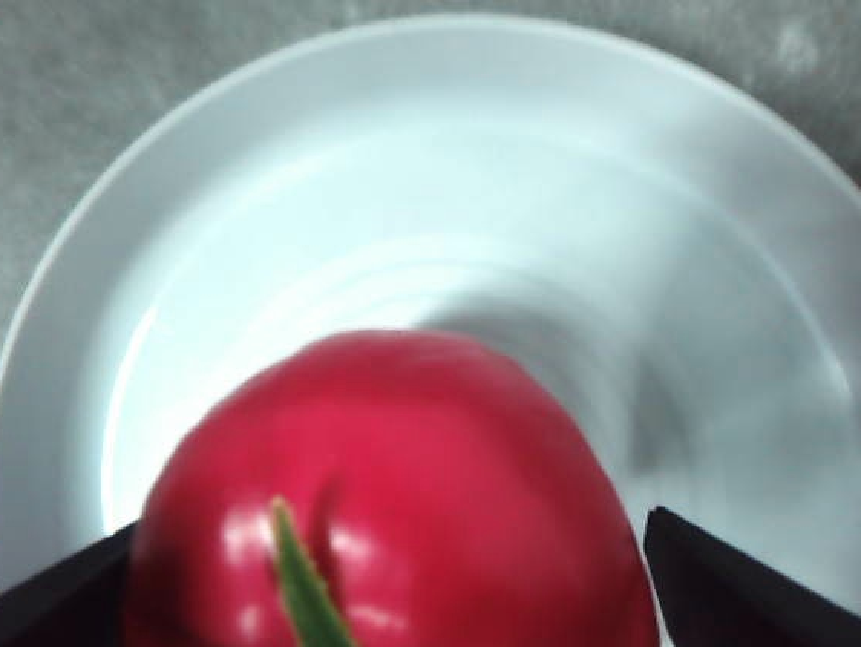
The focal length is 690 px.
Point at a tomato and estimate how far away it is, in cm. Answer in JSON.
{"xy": [396, 506], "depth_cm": 7.7}
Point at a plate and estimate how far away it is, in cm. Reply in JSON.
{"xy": [57, 384], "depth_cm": 15.1}
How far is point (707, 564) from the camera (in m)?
0.100
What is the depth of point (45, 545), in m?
0.151
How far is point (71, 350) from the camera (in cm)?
15.1
